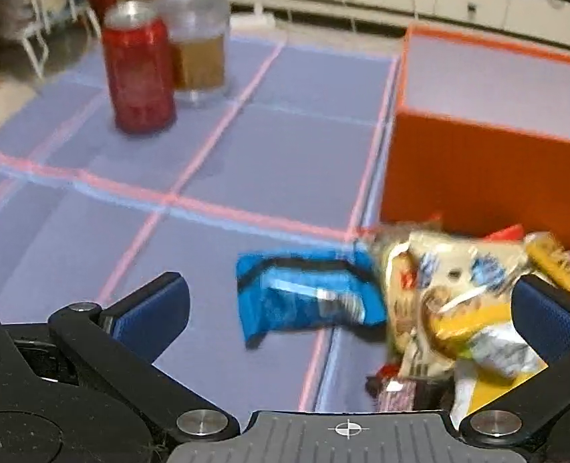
what is distance of the orange box at (544, 170) to the camera
Roughly is fine. Answer in a sentence.
The orange box at (544, 170) sits 31 cm from the camera.
I need to know: is the blue packet at (304, 292) over 20 cm from the camera? (yes/no)
yes
What's the depth of the checked tablecloth at (224, 170) in this frame? Roughly is fine. Answer in a sentence.
The z-distance from the camera to the checked tablecloth at (224, 170) is 42 cm.
What's the as-the-crow-flies distance from the spot at pixel (339, 5) to the spot at pixel (536, 37)? Roughly is fine. Answer in a sentence.
The estimated distance from the spot at pixel (536, 37) to the spot at pixel (339, 5) is 67 cm.
